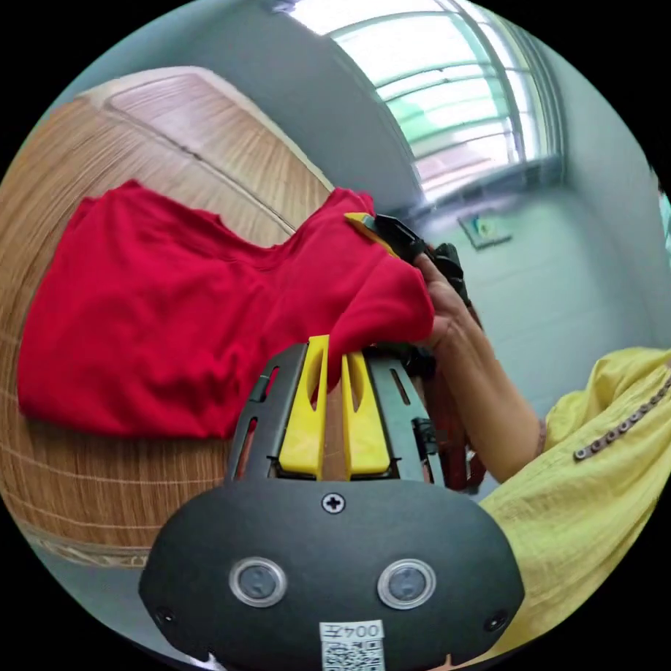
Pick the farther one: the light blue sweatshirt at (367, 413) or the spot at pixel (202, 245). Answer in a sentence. The camera can't see the light blue sweatshirt from here.
Give the pixel coordinates of a red sweatshirt. (162, 314)
Figure out the depth difference between the spot at pixel (158, 265) and the closer spot at pixel (158, 384)
Answer in a sentence. From the camera, the spot at pixel (158, 265) is more distant than the spot at pixel (158, 384) by 3.0 cm.
Could you figure out which of the spot at pixel (148, 388) and the spot at pixel (234, 501) is farther away? Answer in a sentence. Ranking the spot at pixel (148, 388) and the spot at pixel (234, 501) by depth, the farther comes out as the spot at pixel (148, 388).
